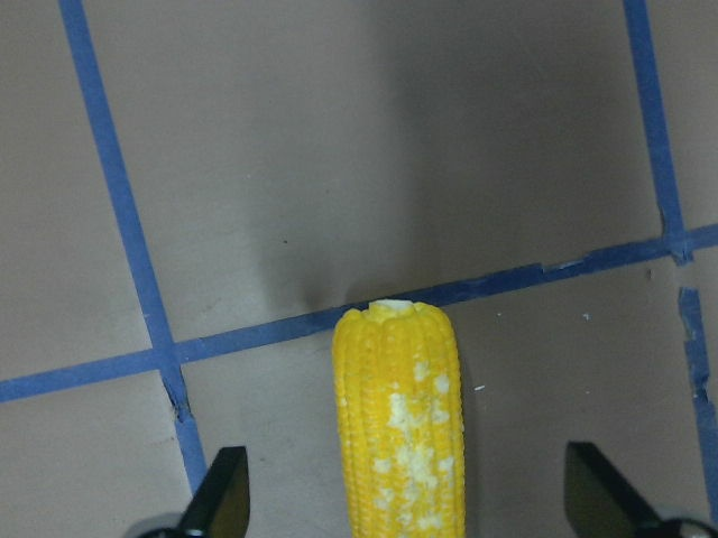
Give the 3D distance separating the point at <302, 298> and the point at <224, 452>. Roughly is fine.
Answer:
0.10 metres.
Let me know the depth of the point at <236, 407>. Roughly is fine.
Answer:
0.24 metres.
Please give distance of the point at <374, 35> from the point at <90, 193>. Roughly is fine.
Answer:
0.14 metres.
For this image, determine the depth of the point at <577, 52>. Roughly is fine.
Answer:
0.22 metres.
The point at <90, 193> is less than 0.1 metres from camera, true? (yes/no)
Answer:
No.
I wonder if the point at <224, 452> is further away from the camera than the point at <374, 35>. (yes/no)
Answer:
No.
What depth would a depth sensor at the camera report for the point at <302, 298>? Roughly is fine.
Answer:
0.23 metres.
